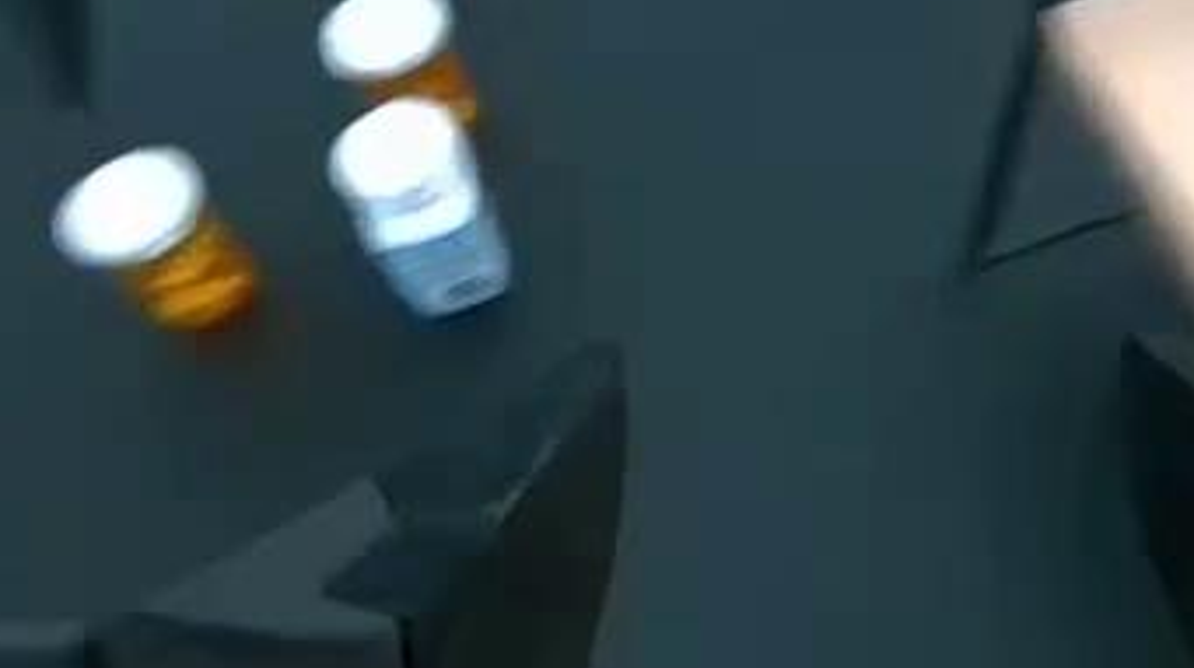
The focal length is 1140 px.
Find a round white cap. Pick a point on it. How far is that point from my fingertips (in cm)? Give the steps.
Where the fingertips would meet: at (872, 376), depth: about 10.9 cm
Round white cap: at (400, 166), depth: about 40.3 cm
Ahead = object depth - fingertip depth = 40.3 - 10.9 = 29.4 cm
Right of the fingertips: about -13.9 cm
Down from the fingertips: about -2.5 cm
Straight-line distance = sqrt(ahead^2 + right^2 + down^2) = sqrt(29.4^2 + (-13.9)^2 + (-2.5)^2) = 32.6 cm
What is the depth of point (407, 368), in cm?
45.0
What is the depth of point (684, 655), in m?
0.39
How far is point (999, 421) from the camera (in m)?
0.43
